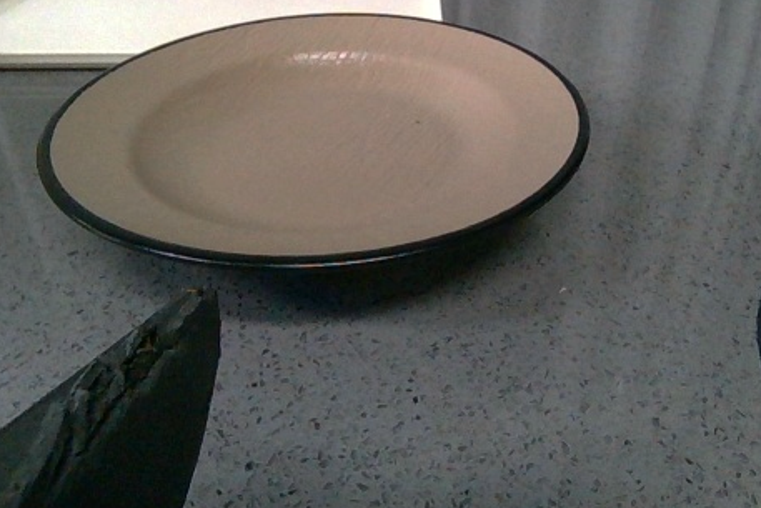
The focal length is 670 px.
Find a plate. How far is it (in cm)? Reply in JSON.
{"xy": [325, 140], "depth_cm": 31.7}
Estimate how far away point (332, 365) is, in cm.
22.3
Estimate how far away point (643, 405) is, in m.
0.210
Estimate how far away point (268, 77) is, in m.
0.351
